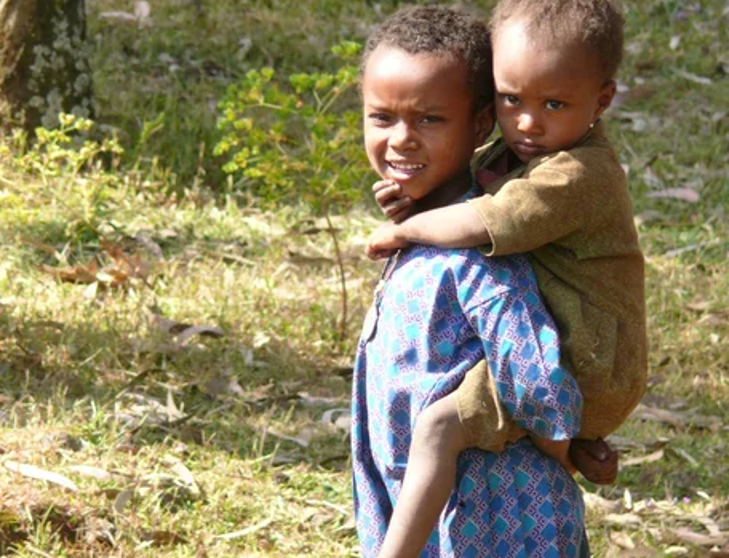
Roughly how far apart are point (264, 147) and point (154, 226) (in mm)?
1809

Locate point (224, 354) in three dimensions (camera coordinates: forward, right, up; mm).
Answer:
(10741, -501, -269)

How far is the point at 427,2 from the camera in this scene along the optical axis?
18.0 metres

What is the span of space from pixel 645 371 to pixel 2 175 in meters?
7.72

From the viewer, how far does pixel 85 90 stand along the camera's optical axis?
1371cm

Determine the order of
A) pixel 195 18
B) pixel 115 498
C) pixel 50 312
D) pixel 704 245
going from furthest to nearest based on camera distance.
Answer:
1. pixel 195 18
2. pixel 704 245
3. pixel 50 312
4. pixel 115 498

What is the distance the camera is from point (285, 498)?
8.84 metres

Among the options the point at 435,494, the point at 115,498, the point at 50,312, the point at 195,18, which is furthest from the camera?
the point at 195,18

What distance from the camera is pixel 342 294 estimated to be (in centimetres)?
1117

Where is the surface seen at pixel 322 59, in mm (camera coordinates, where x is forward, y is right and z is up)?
(16434, -232, 1201)

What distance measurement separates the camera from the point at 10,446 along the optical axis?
28.7 ft

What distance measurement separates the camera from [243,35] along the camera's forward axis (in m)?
16.8

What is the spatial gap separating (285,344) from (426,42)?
558cm

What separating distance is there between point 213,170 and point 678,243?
2.25 metres

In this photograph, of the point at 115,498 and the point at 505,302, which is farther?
the point at 115,498

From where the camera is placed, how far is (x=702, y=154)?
15155mm

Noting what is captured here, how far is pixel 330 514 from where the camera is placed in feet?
28.6

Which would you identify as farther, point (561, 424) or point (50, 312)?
point (50, 312)

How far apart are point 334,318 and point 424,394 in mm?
5980

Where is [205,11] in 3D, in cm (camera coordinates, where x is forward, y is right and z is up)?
(1713, -91, 153)

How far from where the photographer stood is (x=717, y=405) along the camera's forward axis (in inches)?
423

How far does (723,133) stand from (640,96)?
826mm

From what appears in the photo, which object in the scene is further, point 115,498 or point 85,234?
point 85,234
